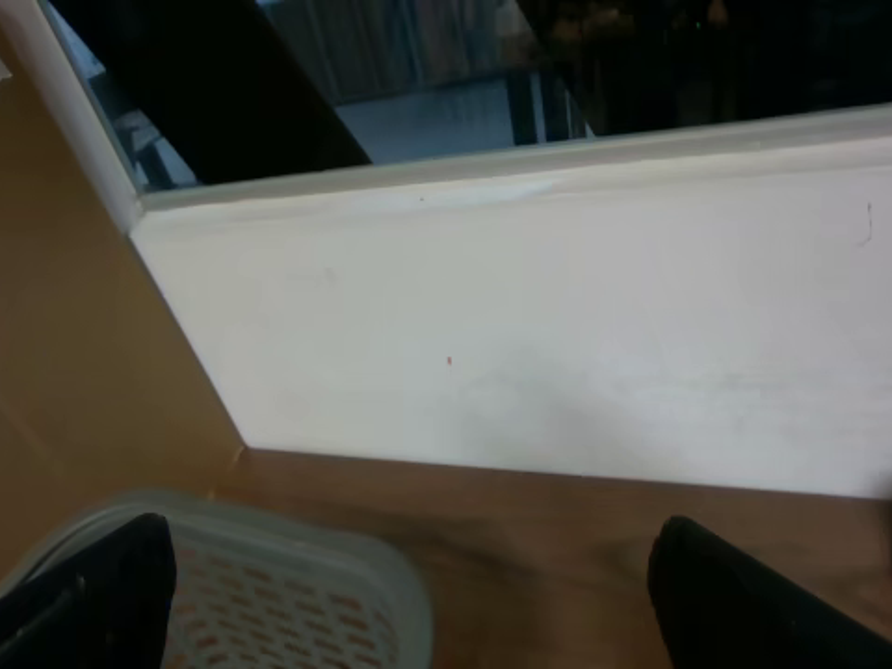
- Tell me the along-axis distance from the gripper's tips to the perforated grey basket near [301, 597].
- Roughly 213 millimeters.
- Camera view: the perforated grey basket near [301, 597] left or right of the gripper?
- Going by the photo, left.
